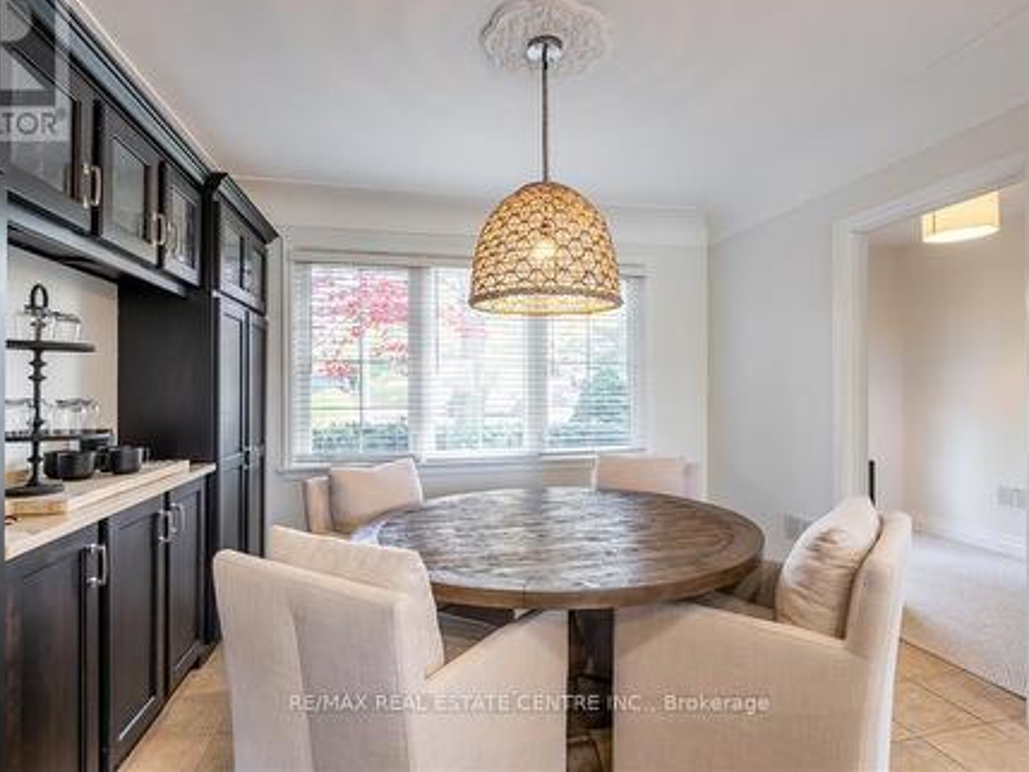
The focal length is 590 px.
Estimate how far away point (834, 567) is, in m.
1.567
